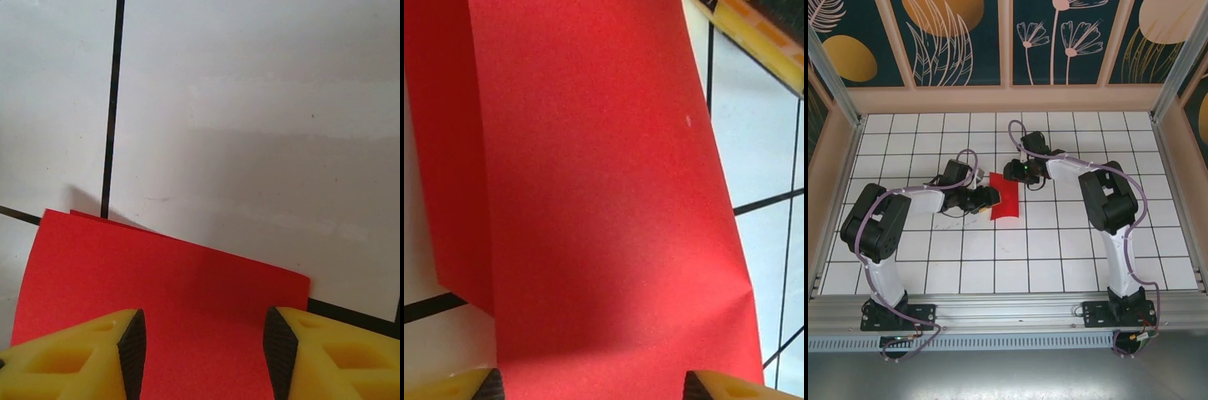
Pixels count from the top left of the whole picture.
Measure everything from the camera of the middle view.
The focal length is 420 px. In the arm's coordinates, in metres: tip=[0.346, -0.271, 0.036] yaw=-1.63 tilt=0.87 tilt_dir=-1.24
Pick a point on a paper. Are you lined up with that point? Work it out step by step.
Paper: at (600, 193)
Spot straight below the gripper: (536, 361)
Offset right in the picture ≈ 0.026 m
Offset up in the picture ≈ 0.042 m
Picture right, in the arm's axes = (cos(yaw), sin(yaw)) = (cos(-1.63), sin(-1.63)) = (-0.059, -0.998)
Picture up, in the arm's axes = (-sin(yaw), cos(yaw)) = (0.998, -0.059)
Move = offset right × picture right + offset up × picture up = 0.026 × (-0.059, -0.998) + 0.042 × (0.998, -0.059) = (0.040, -0.028) m
New position = tip + move = (0.346, -0.271) + (0.040, -0.028) = (0.386, -0.299) m
Distance to move = √(0.040² + (-0.028)²) = 0.049 m
Lined up (within 0.02 m)? 0.049 ≥ 0.02, so no
